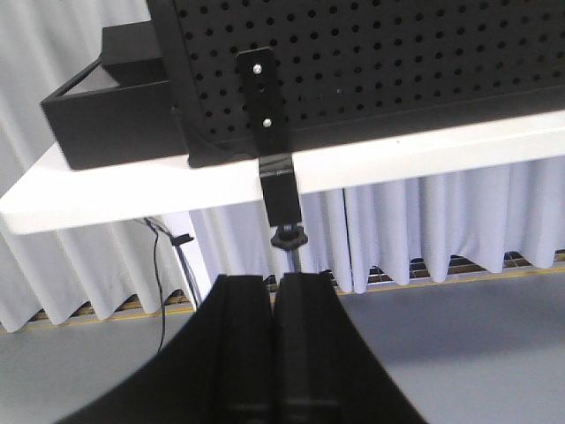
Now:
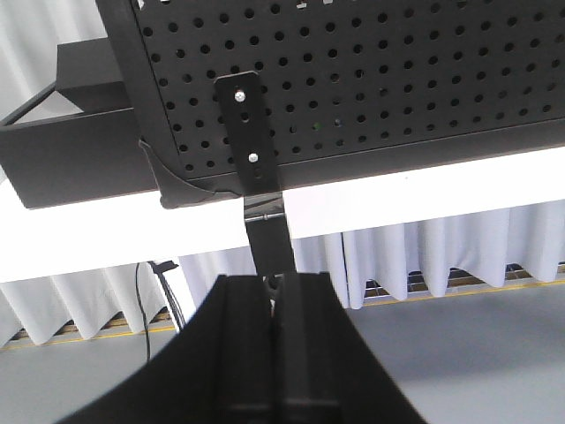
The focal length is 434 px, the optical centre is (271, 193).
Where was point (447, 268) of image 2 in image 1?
[447, 255]
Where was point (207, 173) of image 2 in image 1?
[228, 137]
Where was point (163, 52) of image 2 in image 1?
[195, 31]
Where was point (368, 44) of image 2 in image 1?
[364, 25]
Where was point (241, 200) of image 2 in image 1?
[256, 160]
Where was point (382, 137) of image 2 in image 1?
[377, 106]
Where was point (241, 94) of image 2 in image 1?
[258, 67]
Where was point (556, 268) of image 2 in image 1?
[554, 255]
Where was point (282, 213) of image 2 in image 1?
[291, 170]
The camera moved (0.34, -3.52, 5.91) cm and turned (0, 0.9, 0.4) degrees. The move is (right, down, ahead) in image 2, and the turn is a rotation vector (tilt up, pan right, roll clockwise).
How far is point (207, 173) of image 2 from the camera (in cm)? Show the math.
In image 1: (228, 137)
Lens distortion: small
With the camera's turn undone = (228, 137) rotated by (0, -0.9, -0.4) degrees = (221, 137)
Parallax in y = 137 - 173 = -36 px
Pixels from centre = 137 - 193 = -56 px
Depth = (focal length * move down - pixels from centre * move ahead) / parallax = (434 * (-3.52) - (-56) * 5.91) / (-36) = (-1527.68 - (-330.96)) / (-36) = -1196.72 / (-36) = 33.2 cm
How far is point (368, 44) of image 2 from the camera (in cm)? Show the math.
In image 1: (364, 25)
Lens distortion: small
With the camera's turn undone = (364, 25) rotated by (0, -0.9, -0.4) degrees = (356, 25)
Parallax in y = 25 - 44 = -19 px
Pixels from centre = 25 - 193 = -168 px
Depth = (focal length * move down - pixels from centre * move ahead) / parallax = (434 * (-3.52) - (-168) * 5.91) / (-19) = (-1527.68 - (-992.88)) / (-19) = -534.8 / (-19) = 28.1 cm
